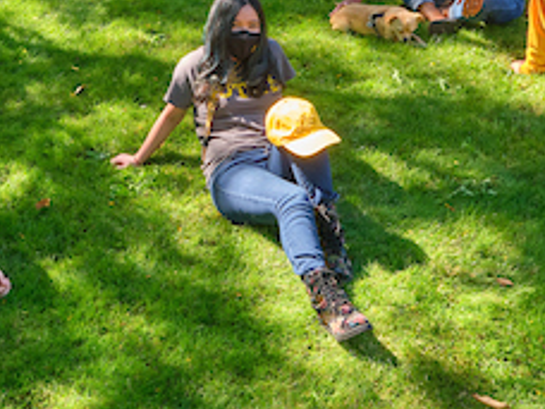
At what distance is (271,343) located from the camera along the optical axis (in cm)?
482

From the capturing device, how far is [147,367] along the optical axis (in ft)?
15.3

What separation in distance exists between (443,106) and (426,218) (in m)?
1.34

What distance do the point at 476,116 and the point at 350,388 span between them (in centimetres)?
268

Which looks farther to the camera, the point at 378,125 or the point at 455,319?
the point at 378,125

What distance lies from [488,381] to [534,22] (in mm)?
3024

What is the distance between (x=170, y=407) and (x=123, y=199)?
1.66m

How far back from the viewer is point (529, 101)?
267 inches

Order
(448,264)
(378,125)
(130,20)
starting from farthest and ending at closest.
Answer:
(130,20)
(378,125)
(448,264)

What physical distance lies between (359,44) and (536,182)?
6.70ft

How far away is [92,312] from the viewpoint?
496 cm

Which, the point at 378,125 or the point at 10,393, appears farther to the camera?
the point at 378,125

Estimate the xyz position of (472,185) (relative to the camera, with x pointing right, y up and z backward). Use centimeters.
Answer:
(114, 12, -596)

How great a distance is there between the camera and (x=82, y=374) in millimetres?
4599

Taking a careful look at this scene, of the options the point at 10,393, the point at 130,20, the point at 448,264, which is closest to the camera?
the point at 10,393

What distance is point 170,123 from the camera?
574cm

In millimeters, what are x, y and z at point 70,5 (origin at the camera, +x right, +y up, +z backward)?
(-1650, 1620, -8036)

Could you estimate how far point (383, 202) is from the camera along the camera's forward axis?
584 cm

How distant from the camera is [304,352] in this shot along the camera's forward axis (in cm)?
477

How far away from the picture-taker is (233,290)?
5.15 metres

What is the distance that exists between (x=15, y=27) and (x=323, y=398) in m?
4.46

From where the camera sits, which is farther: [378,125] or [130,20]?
[130,20]

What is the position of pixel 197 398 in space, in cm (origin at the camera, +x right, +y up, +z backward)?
(-34, -85, -452)
